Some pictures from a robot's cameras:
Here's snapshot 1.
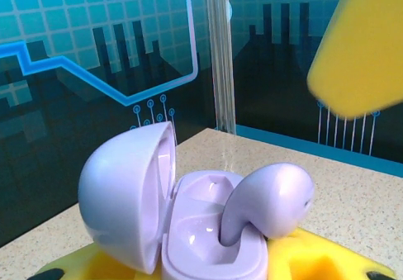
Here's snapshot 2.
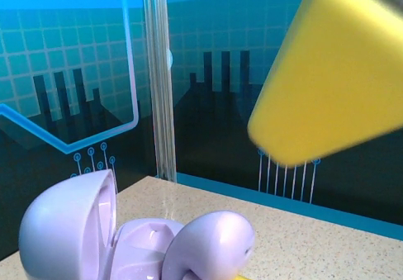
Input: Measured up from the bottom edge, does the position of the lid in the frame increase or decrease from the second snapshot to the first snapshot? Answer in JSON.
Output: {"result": "increase"}
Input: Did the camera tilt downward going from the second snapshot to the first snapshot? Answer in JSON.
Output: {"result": "yes"}
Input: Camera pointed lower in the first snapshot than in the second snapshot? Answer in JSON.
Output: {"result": "yes"}
